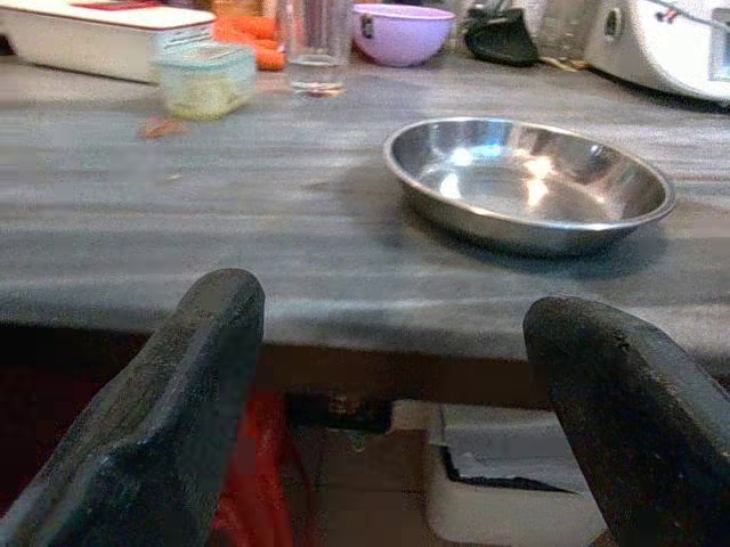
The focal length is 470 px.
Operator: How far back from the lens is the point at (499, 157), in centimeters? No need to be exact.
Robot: I'd estimate 31 cm.
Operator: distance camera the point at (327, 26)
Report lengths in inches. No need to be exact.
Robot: Looks like 17 in.
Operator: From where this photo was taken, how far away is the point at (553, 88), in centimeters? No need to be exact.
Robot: Close to 57 cm.
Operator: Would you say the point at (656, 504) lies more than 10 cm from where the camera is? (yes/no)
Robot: No
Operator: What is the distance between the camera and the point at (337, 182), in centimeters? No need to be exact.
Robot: About 30 cm from the camera.
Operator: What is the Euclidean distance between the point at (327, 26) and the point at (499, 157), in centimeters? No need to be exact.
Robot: Estimated: 24 cm.
